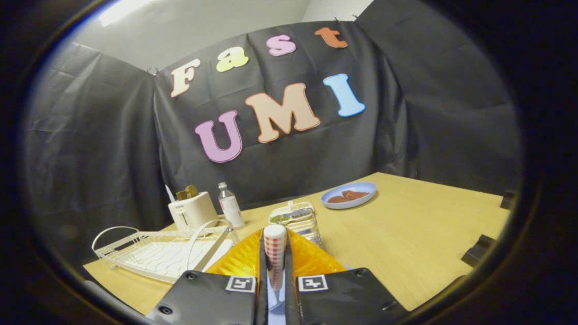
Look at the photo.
Figure out whether pixel (329, 235) or pixel (395, 248) is nearer the camera.
=> pixel (395, 248)
Pixel (395, 248) from pixel (159, 151), distance (cm)? Just the number.
=> 136.6
So is pixel (406, 232) further from the camera than 40 cm, would you say?
=> no
Say how far pixel (329, 235) is from pixel (406, 232). [cm] Just the number.
=> 18.4
What's the z-distance of pixel (159, 151) from the camera (cm)? Just the number.
=> 96.0
Tell me the distance from the viewpoint to pixel (403, 96). [cm] Just the number.
=> 81.9
I'd like the distance from the camera to pixel (146, 82). [cm] Just the number.
=> 85.4
